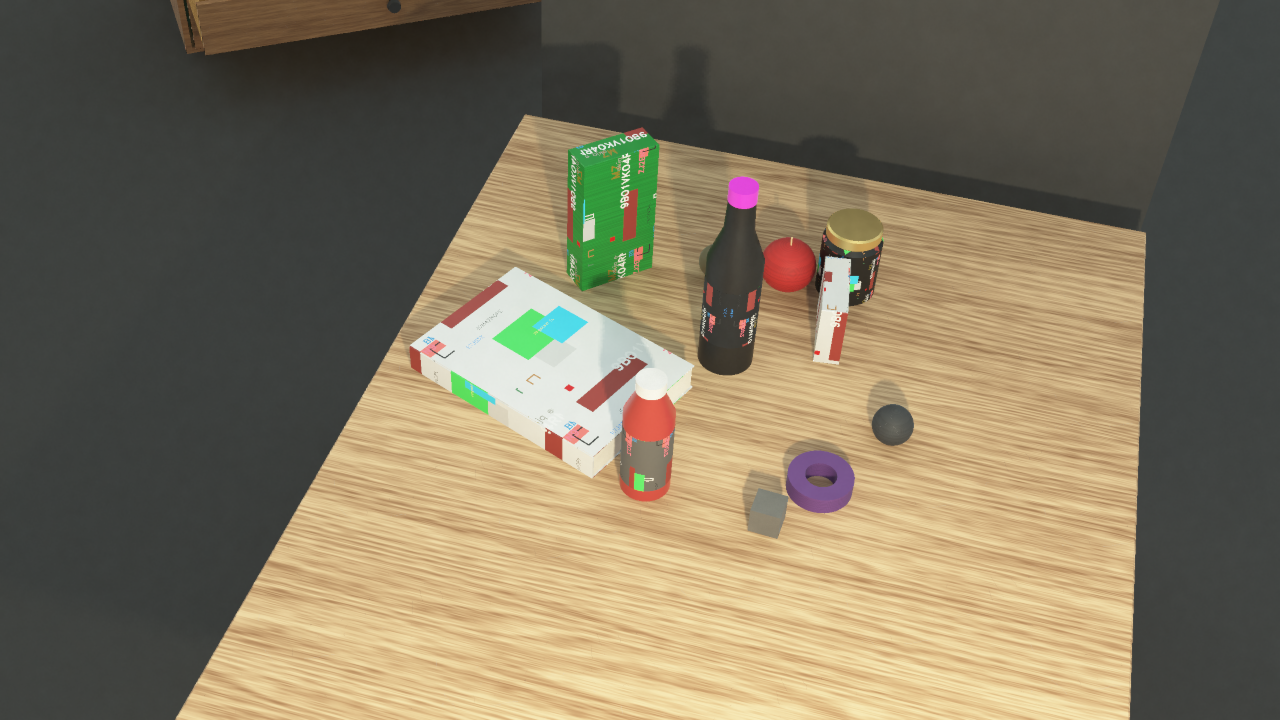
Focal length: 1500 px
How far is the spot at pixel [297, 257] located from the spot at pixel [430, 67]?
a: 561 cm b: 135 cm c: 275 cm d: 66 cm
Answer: d
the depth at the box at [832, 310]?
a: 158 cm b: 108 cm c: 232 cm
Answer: a
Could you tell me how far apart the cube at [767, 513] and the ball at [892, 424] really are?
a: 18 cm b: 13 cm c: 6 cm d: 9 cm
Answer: a
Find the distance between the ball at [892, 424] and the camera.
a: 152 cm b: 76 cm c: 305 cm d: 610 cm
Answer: a
